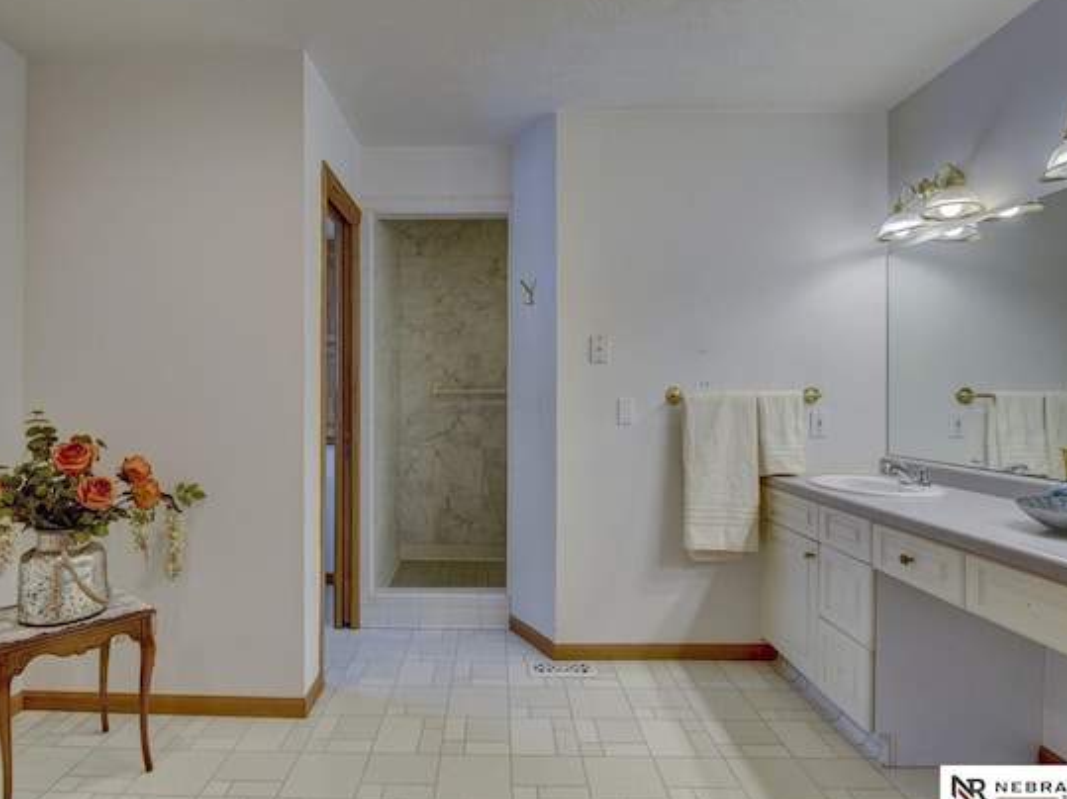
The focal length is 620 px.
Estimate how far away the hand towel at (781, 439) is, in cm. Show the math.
Edge pixels: (780, 391), (782, 476)
True size ≈ 36.2 cm
Size in the image = √((782 - 780)² + (476 - 391)²) = 85 px
Depth = focal length × true size / size in the image = 620 × 36.2 / 85 = 264.0 cm
